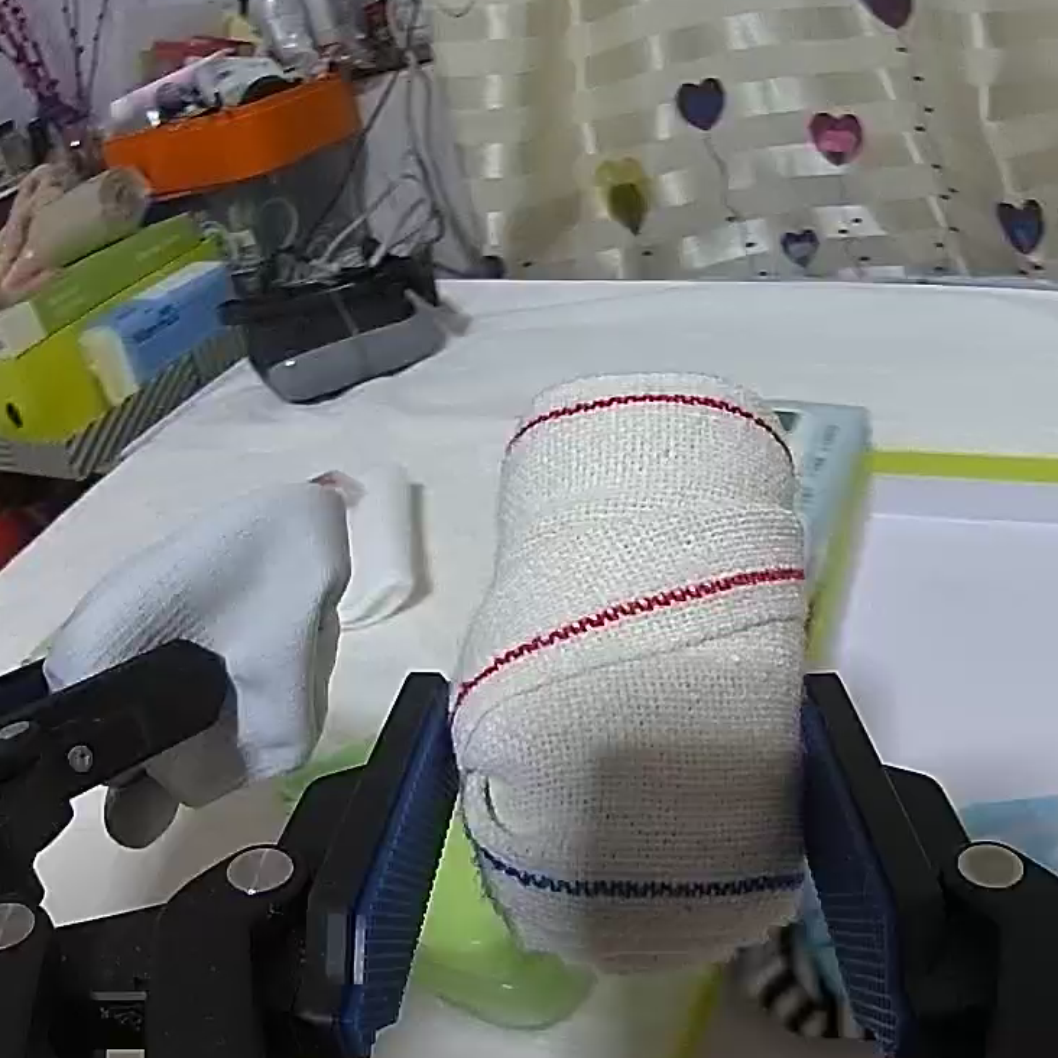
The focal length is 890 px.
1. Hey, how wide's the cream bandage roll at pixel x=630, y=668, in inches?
1.7 in
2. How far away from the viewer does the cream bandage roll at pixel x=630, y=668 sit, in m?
0.100 m
